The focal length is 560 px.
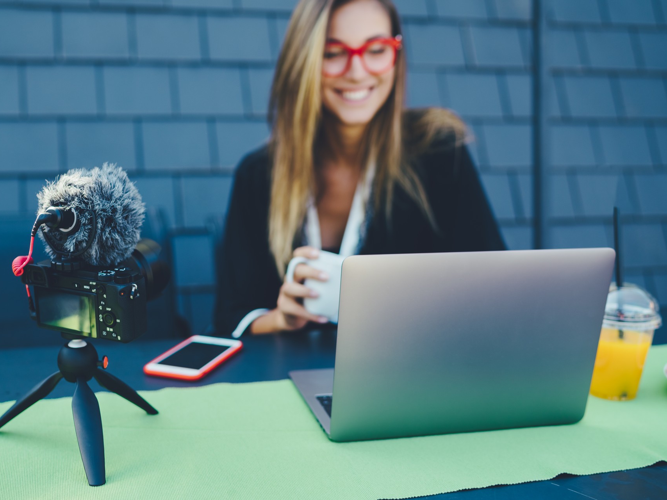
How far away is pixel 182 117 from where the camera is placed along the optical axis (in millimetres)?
1991

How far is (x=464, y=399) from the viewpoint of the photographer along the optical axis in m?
0.70

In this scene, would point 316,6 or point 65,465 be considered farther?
point 316,6

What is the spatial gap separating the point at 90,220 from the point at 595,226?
7.27 feet

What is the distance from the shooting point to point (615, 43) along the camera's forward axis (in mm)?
2296

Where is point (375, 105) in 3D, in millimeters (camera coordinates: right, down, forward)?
(122, -420, 1611)

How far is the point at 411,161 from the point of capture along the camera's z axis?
1.75 meters

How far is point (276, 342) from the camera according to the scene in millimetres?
1107

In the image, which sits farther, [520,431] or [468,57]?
[468,57]

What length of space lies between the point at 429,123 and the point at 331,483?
1.38 metres

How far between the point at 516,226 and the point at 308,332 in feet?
4.53

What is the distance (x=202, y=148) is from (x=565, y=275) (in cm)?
159

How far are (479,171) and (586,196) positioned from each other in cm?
50

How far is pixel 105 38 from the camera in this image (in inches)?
75.6

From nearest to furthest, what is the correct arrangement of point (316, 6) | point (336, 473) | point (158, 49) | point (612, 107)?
1. point (336, 473)
2. point (316, 6)
3. point (158, 49)
4. point (612, 107)

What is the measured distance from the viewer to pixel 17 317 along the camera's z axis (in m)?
1.40

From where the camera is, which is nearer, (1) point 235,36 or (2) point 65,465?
(2) point 65,465

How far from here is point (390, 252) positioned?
5.68 ft

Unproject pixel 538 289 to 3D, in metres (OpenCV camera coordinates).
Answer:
(0.25, 0.05, 0.67)

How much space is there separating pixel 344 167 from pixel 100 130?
873mm

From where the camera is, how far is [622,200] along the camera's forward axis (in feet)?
7.71

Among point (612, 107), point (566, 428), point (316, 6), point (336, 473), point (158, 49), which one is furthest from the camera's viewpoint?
point (612, 107)

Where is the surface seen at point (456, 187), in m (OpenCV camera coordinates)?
(0.39, -0.20, 1.77)
